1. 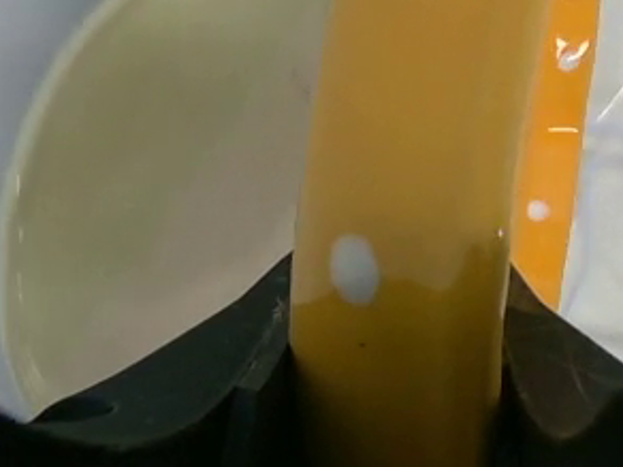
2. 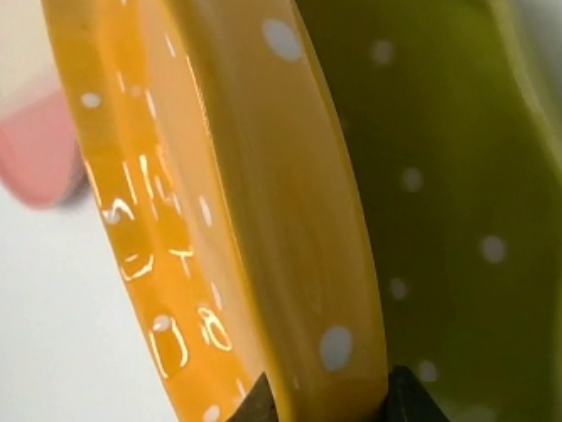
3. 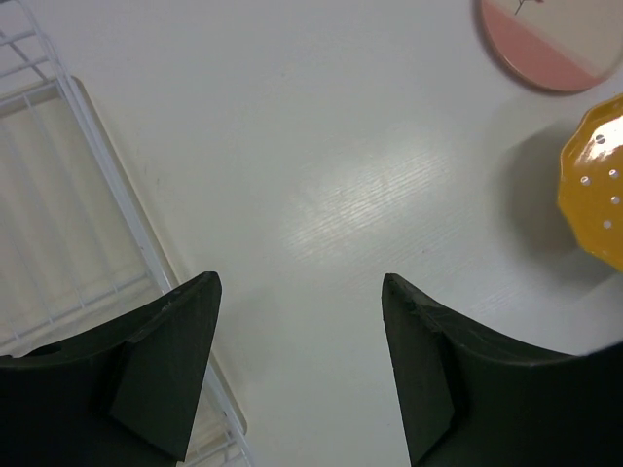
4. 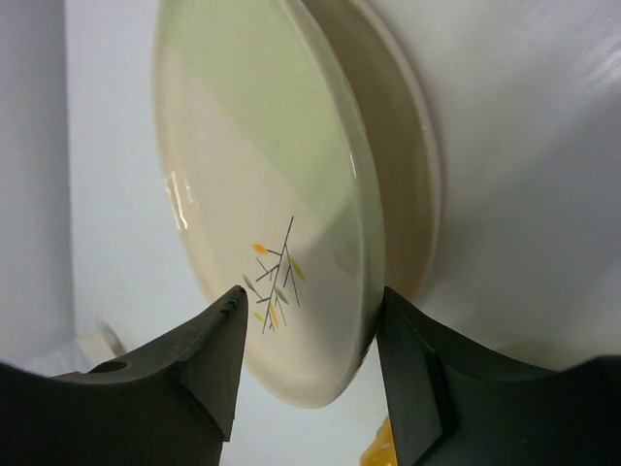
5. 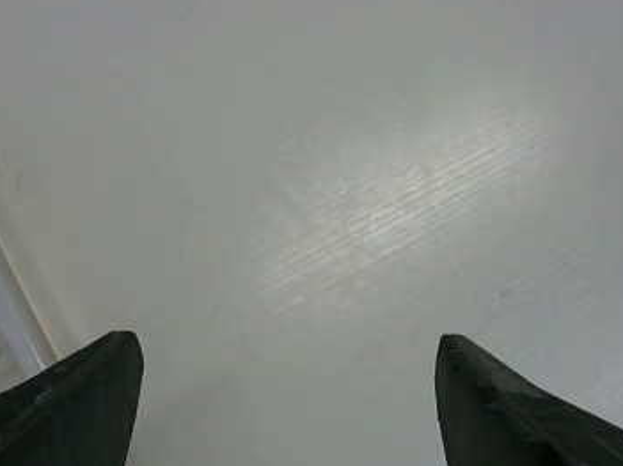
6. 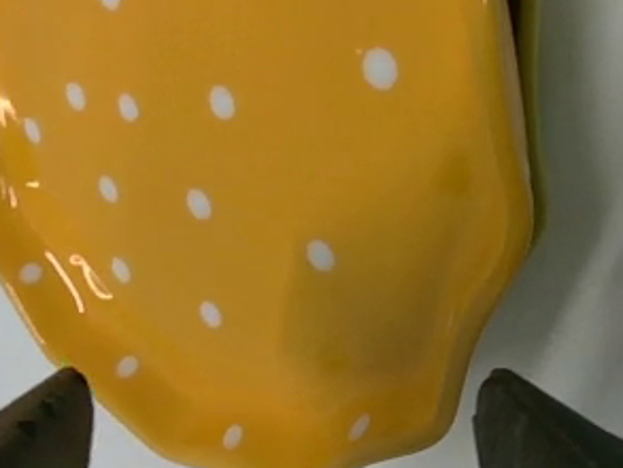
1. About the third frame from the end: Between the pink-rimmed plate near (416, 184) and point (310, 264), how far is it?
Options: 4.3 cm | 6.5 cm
6.5 cm
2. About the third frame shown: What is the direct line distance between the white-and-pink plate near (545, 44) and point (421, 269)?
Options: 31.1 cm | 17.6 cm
31.1 cm
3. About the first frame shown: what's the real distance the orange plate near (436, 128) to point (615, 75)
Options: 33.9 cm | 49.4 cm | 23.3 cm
33.9 cm
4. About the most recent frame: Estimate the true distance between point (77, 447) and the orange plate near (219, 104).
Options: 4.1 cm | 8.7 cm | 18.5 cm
8.7 cm
